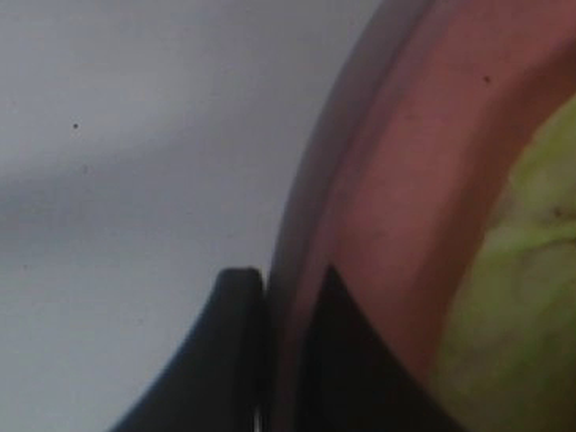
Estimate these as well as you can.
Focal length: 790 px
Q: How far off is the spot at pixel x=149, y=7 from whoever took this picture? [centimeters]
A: 22.0 centimeters.
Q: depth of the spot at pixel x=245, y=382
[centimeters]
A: 9.2 centimeters.
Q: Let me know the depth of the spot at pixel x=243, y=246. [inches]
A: 10.4 inches.
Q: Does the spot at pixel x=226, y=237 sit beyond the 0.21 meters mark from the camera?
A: Yes.
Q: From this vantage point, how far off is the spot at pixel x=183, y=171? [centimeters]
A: 24.7 centimeters.
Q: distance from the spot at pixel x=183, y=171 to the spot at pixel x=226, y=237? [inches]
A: 1.1 inches.
